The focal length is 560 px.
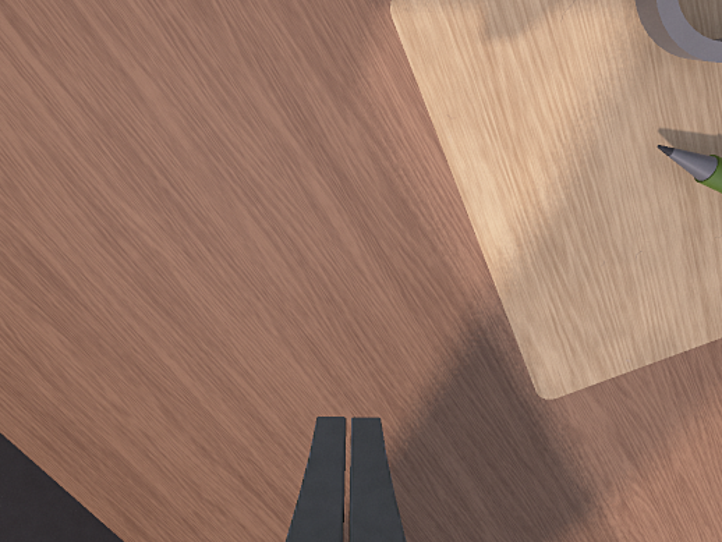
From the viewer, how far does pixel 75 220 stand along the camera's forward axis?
36.8 cm

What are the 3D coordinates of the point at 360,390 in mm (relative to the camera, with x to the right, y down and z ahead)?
(-1, 92, 429)

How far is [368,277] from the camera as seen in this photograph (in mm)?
391

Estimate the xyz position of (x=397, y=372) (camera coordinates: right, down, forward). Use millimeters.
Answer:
(28, 77, 424)

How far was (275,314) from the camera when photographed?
1.313 ft

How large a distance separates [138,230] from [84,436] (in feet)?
0.604

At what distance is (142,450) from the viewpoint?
1.463 ft

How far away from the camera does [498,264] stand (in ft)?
1.278

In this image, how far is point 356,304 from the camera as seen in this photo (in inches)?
15.72

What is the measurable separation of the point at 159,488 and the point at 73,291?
0.604 ft

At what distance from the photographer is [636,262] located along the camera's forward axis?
39.3 cm

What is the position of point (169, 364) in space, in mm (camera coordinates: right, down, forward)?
(-141, 69, 414)

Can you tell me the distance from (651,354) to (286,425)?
0.930 feet

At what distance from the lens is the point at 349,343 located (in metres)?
0.412

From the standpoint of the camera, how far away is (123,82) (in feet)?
1.098
